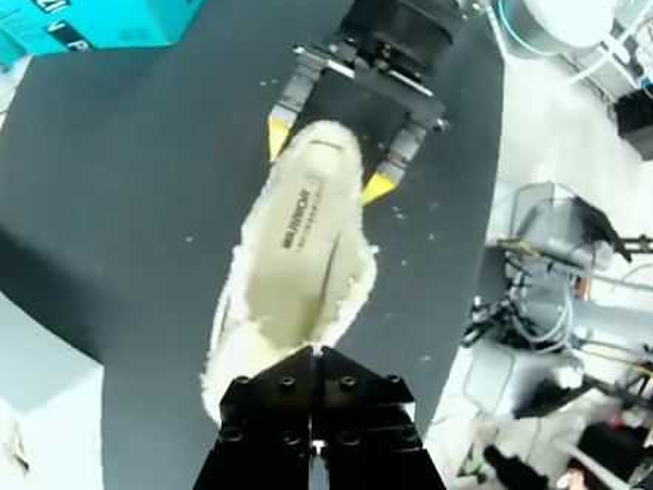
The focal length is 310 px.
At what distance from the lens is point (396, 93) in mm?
215

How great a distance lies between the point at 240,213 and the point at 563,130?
1.787 m

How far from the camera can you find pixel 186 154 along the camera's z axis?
0.268m

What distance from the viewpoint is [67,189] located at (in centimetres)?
24.6

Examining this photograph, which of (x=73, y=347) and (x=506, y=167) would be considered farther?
(x=506, y=167)

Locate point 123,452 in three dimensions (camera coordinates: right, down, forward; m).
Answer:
(-0.235, 0.247, 0.247)

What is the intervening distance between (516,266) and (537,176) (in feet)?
2.036

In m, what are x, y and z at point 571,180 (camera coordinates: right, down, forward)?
(1.296, -0.329, 1.252)

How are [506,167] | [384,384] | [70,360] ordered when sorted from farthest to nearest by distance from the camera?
[506,167], [70,360], [384,384]

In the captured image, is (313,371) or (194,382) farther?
(194,382)

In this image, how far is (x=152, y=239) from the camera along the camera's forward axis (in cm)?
26.3

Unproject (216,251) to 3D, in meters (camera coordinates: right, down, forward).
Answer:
(-0.100, 0.006, 0.272)

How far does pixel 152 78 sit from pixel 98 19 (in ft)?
0.337

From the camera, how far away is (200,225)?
0.270 m

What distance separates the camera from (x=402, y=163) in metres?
0.248

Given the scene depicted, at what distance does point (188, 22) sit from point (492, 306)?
3.529ft

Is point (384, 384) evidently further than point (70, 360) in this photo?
No

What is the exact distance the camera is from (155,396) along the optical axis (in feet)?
0.848

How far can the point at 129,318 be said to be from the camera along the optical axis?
10.12 inches

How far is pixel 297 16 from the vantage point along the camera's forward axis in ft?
0.936

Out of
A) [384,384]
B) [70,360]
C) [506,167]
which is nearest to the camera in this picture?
[384,384]

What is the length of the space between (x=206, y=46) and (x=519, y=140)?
55.08 inches

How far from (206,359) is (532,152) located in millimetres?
1536
